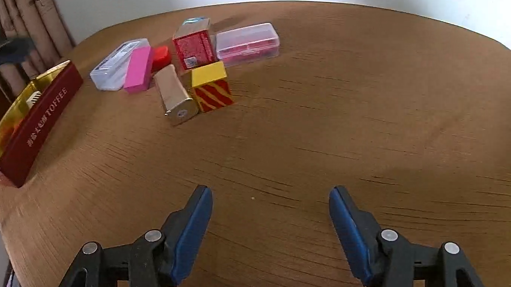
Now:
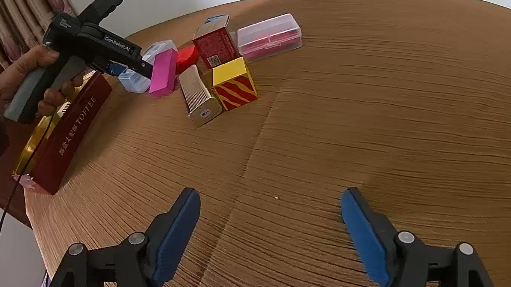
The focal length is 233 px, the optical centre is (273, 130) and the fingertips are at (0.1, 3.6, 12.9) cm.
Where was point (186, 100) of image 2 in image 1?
[162, 99]
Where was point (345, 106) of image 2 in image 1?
[320, 115]
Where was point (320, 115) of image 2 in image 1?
[296, 122]
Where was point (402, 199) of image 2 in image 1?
[374, 202]
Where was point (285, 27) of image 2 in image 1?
[264, 36]
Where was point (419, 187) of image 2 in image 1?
[389, 192]
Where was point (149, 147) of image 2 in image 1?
[122, 144]
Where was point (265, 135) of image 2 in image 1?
[242, 138]
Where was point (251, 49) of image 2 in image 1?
[229, 54]
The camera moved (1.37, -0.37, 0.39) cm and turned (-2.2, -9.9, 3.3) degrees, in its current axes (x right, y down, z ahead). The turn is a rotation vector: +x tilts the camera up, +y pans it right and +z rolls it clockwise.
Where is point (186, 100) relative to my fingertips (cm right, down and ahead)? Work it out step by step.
Same point in image 1: (162, 99)
Lens distortion: too large to triangulate
Depth by eye ~ 20.2 cm
Right of the camera ~ -8.0 cm
Down from the camera ~ -2.8 cm
Offset = (right, down, depth) - fingertips = (-8.0, -2.8, 20.2) - (0.1, 3.6, 12.9) = (-8.1, -6.4, 7.3) cm
Is that point where the fingertips would close? no
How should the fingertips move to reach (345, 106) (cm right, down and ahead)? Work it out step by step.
Same point in image 1: (320, 115)
Lens distortion: too large to triangulate
Depth by eye ~ 16.7 cm
Right of the camera ~ 5.4 cm
Down from the camera ~ -1.8 cm
Offset = (right, down, depth) - fingertips = (5.4, -1.8, 16.7) - (0.1, 3.6, 12.9) = (5.3, -5.4, 3.8) cm
Is that point where the fingertips would close? no
